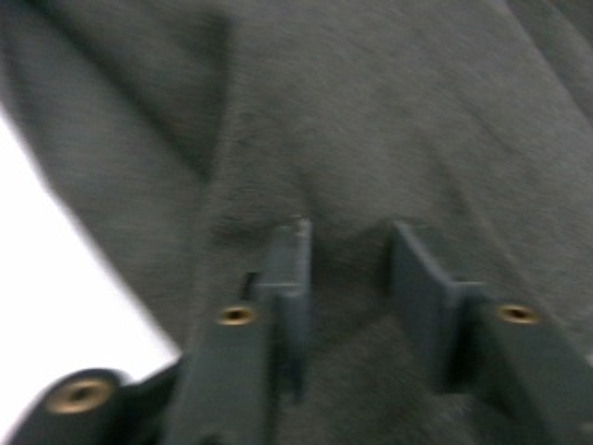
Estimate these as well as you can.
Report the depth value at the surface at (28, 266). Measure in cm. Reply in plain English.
The surface at (28, 266) sits 14.7 cm from the camera.
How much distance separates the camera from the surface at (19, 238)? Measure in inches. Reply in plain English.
The z-distance from the camera to the surface at (19, 238) is 5.9 in.
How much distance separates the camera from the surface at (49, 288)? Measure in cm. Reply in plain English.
The surface at (49, 288) lies at roughly 14.6 cm from the camera.
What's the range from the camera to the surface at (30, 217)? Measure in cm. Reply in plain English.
From the lens, the surface at (30, 217) is about 15.3 cm away.
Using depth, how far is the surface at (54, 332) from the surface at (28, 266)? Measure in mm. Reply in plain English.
The straight-line distance between the surface at (54, 332) and the surface at (28, 266) is 26 mm.
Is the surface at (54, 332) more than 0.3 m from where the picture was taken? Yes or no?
no
